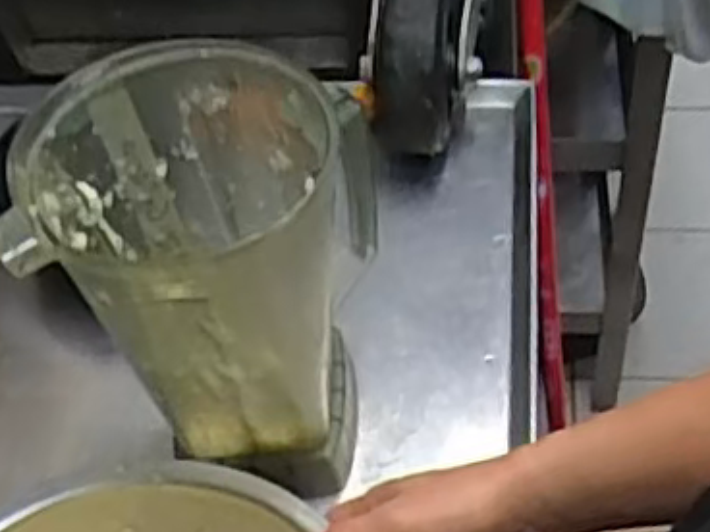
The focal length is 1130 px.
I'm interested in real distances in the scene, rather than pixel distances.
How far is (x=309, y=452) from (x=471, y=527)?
0.15 meters

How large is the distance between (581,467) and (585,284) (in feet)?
3.62

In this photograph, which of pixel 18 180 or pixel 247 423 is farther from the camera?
pixel 247 423

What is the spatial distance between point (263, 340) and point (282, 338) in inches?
0.46

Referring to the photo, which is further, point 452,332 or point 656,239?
point 656,239

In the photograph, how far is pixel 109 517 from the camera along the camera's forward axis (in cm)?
64.5

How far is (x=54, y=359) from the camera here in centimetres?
81.6

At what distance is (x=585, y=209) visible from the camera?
5.491ft

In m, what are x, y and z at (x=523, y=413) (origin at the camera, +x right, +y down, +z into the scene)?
(0.115, 0.101, 0.765)

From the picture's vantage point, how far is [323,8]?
1.17 metres

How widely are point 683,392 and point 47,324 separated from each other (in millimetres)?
488

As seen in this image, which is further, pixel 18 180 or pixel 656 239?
pixel 656 239

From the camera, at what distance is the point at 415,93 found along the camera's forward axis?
0.80 m

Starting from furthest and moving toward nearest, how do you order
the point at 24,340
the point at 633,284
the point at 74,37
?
the point at 633,284, the point at 74,37, the point at 24,340

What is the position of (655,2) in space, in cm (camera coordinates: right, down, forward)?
(27.5, -24.1, 101.5)

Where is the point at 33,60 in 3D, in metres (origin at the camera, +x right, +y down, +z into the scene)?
(-0.297, -0.191, 1.060)

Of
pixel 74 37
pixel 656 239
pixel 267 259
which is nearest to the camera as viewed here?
pixel 267 259

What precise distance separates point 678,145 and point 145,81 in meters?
1.53

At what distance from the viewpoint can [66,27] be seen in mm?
1054

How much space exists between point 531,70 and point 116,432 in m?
0.52

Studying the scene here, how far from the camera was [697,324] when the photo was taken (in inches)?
76.79

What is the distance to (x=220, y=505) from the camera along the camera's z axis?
64.1cm

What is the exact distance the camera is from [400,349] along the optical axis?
0.77m
